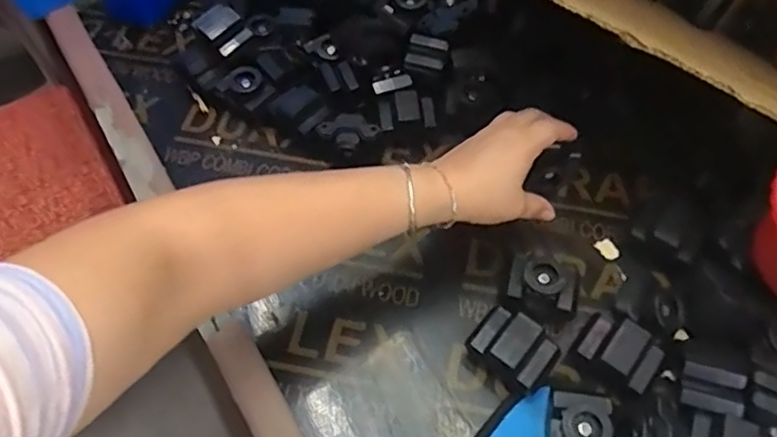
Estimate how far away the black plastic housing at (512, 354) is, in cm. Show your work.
Edges: (484, 317), (542, 375)
True size ≈ 6.0 cm
Apparent size = sqrt((542 - 484)^2 + (375 - 317)^2) = 82 px
Focal length ≈ 610 px
Distance = focal length * true size / apparent size = 610 * 6.0 / 82 = 44.6 cm
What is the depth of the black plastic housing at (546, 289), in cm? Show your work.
Edges: (506, 290), (576, 290)
True size ≈ 5.5 cm
Apparent size = 576 - 506 = 70 px
Distance = focal length * true size / apparent size = 610 * 5.5 / 70 = 47.9 cm
